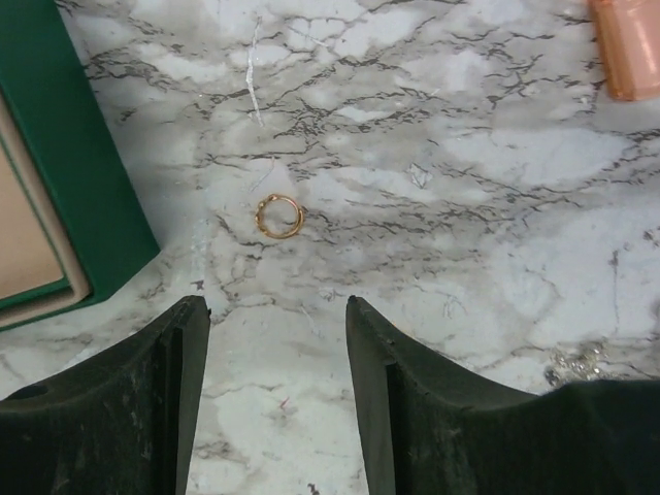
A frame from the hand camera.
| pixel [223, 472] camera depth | 9.8 inches. |
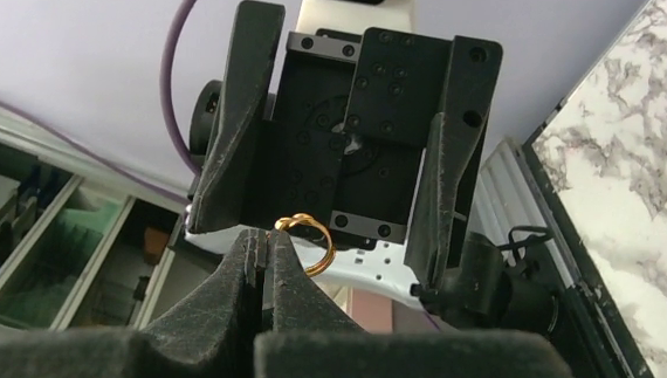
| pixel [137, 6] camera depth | 25.4 inches. |
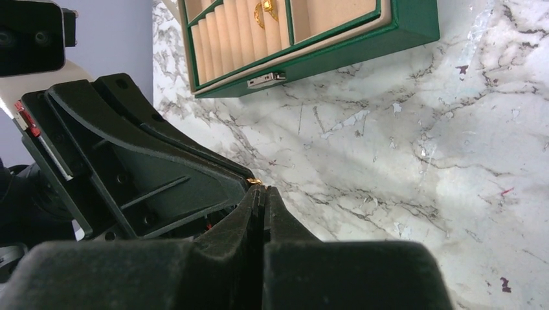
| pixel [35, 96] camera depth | 5.9 inches. |
